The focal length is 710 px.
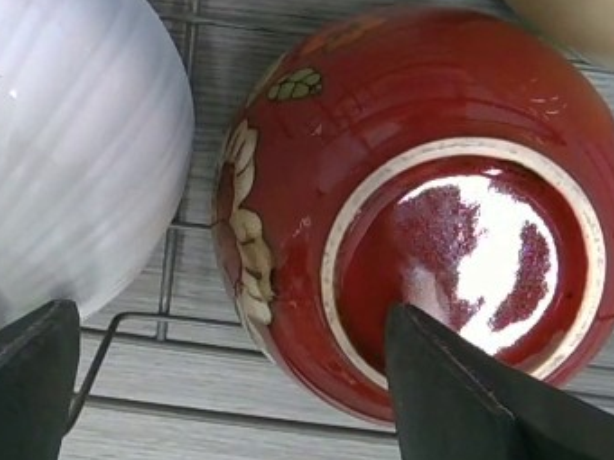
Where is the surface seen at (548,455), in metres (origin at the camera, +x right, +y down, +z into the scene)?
(0.025, 0.023, 0.075)

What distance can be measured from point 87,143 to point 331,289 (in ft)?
0.183

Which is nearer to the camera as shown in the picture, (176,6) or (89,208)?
(89,208)

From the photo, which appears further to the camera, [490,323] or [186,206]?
[186,206]

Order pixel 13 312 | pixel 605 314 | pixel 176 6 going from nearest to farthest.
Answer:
pixel 13 312, pixel 605 314, pixel 176 6

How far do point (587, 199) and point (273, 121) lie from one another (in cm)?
6.5

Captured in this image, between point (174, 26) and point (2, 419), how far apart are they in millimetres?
143

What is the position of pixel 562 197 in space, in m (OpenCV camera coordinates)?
(0.049, -0.006, 0.142)

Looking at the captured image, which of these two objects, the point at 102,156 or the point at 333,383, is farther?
the point at 333,383

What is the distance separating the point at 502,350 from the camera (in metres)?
0.148

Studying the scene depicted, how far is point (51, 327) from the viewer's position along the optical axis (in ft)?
0.419

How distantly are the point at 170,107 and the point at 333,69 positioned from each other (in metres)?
0.036

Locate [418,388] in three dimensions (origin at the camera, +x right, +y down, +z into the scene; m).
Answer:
(0.019, 0.027, 0.124)

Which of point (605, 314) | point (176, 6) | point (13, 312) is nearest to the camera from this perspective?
point (13, 312)

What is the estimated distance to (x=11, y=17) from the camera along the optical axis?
0.118 m

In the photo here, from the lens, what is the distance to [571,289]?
0.147 meters

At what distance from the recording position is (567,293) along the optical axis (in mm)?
147

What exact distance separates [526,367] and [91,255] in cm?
9.3

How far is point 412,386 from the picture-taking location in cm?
12.8

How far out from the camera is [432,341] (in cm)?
11.9

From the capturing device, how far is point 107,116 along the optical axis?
0.436ft

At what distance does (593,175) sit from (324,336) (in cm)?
6.3

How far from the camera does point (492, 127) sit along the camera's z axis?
0.140 metres
